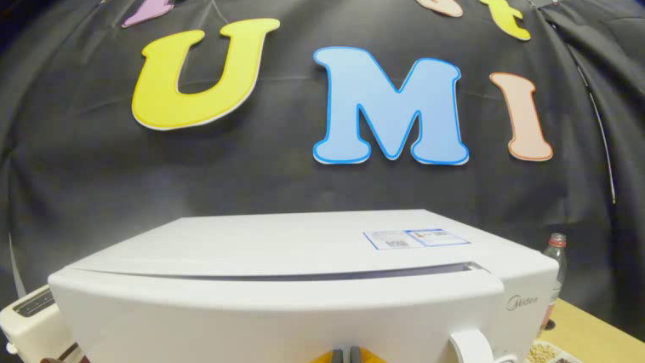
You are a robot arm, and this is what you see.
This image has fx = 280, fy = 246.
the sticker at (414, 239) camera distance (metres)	0.24
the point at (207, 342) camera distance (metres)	0.13
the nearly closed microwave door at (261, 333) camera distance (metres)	0.13
